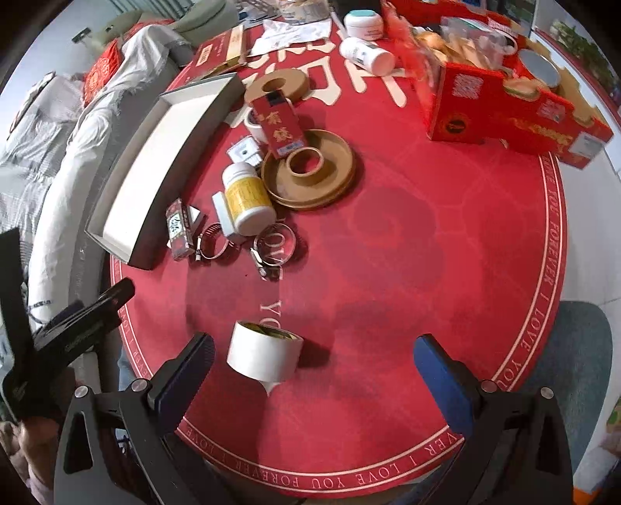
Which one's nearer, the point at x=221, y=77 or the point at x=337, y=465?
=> Closer: the point at x=337, y=465
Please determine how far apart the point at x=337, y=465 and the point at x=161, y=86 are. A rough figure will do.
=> Around 61 in, point to point.
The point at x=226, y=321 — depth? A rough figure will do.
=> Maybe 8 in.
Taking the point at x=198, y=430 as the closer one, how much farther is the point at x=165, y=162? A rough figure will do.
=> That's about 4 in.
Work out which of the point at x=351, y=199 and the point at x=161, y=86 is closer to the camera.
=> The point at x=351, y=199, I think.
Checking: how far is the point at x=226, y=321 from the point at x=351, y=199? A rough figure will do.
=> Straight line: 6 in.
